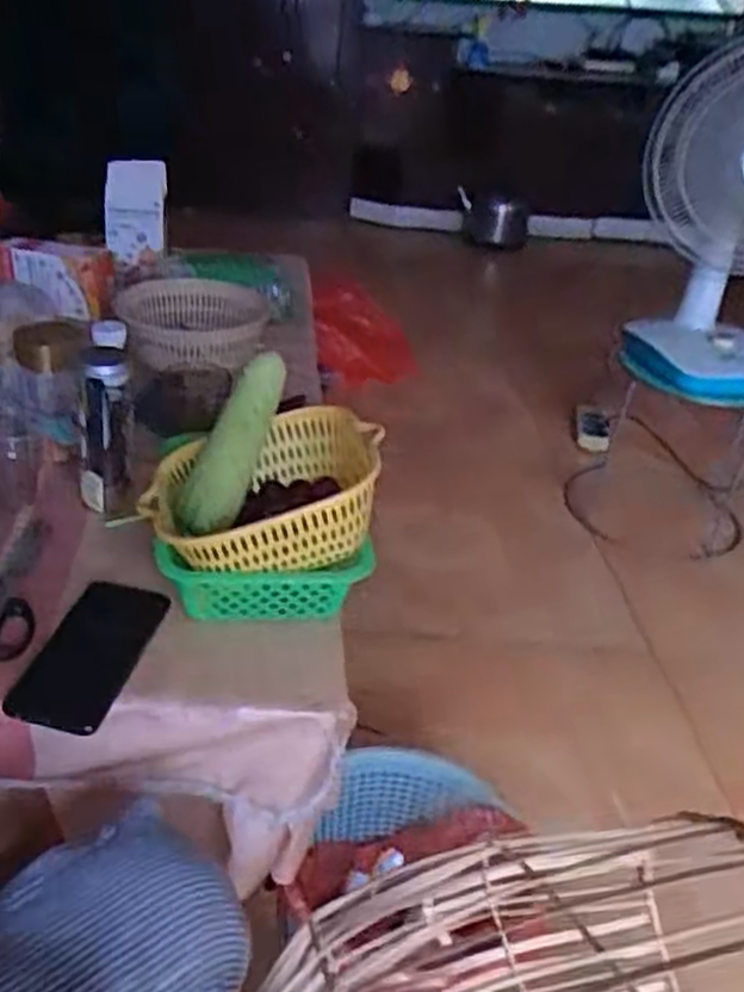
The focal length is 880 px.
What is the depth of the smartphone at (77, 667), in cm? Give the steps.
Opposite edges: (128, 585), (41, 727)
Physical size across the line of sight ≈ 13.3 cm
Size in pixels = √((128 - 41)² + (727 - 585)²) = 167 px
Distance = focal length · physical size / size in pixels = 880 · 13.3 / 167 = 70.1 cm
